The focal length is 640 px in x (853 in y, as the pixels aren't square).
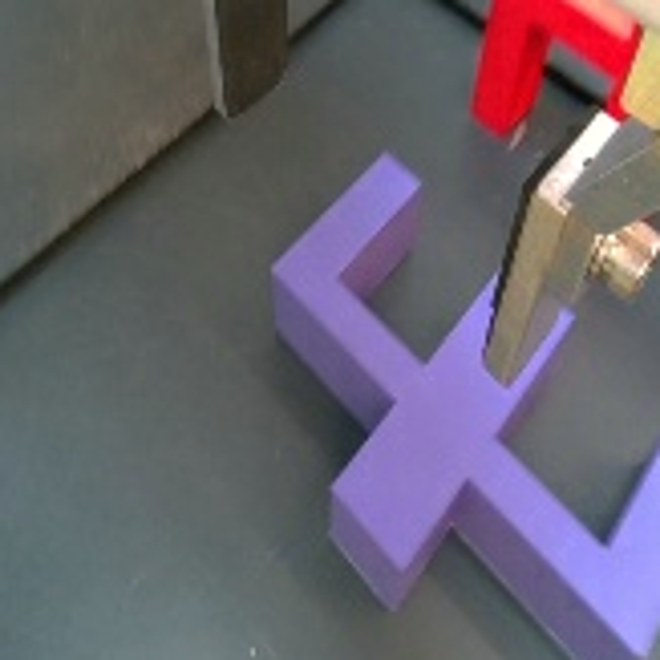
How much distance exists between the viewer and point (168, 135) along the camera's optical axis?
0.985ft

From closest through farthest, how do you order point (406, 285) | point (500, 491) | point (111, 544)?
point (500, 491) < point (111, 544) < point (406, 285)

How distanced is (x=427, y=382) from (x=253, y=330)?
8.0 centimetres

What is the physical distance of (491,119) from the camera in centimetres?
31.7

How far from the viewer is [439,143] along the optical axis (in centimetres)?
31.6

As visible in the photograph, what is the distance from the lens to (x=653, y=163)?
96 mm

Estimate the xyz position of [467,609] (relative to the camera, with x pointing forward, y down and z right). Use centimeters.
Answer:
(21.7, 7.2, 4.7)

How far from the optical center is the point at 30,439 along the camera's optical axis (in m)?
0.241

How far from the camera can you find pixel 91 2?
27.5cm

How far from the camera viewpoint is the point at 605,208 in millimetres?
104

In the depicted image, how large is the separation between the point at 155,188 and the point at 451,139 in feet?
0.477

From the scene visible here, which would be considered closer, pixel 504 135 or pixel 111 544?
pixel 111 544

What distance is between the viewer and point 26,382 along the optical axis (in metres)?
0.251

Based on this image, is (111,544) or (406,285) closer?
(111,544)

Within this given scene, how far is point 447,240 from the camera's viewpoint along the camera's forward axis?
0.288 meters

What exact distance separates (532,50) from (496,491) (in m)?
0.169

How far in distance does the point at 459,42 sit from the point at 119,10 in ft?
0.592

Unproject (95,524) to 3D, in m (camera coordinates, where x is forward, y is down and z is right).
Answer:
(0.227, 0.052, -0.084)

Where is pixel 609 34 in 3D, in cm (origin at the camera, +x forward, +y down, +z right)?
(25.3, -8.9, 11.2)

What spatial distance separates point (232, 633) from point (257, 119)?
0.622ft

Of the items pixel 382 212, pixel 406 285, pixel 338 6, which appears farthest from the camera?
pixel 338 6

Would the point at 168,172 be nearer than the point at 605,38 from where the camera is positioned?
No

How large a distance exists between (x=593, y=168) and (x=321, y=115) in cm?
22.8
